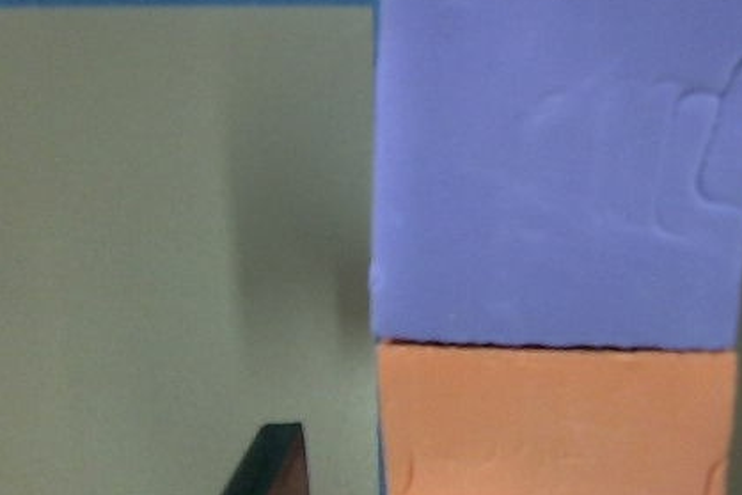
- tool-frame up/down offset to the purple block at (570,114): 64 millimetres up
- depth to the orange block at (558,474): 129 millimetres
